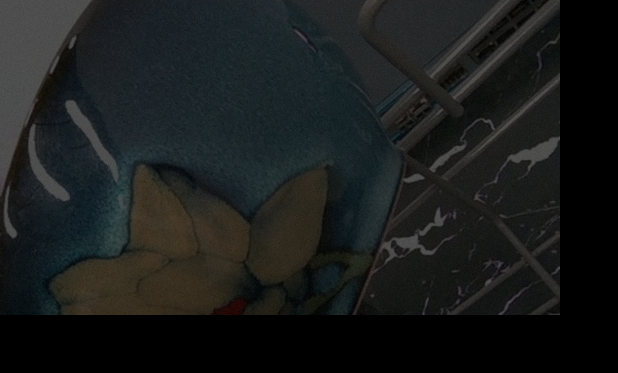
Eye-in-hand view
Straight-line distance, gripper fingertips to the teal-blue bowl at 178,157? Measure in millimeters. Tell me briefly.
Measured from the fingertips, the teal-blue bowl at 178,157 is 66 millimeters away.

